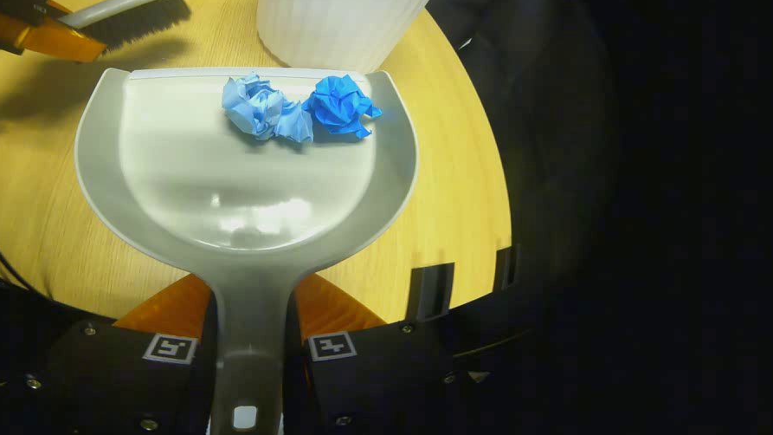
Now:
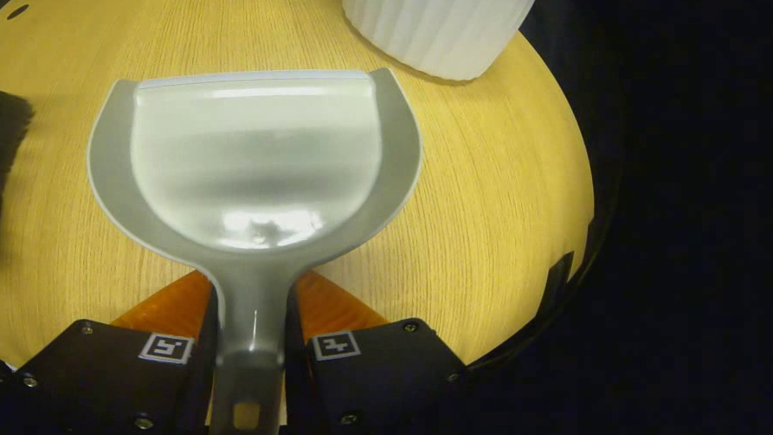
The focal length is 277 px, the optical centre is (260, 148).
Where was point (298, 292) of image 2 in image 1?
on the gripper
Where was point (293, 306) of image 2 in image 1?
on the gripper
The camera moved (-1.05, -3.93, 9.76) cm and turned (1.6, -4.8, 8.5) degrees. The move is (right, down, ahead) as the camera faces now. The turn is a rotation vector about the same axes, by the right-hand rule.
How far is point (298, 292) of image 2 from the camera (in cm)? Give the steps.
Same point in image 1: it moves with the camera, so can't triangulate
Depth: about 10.6 cm
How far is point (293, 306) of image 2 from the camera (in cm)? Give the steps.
Same point in image 1: it moves with the camera, so can't triangulate
Depth: about 9.4 cm
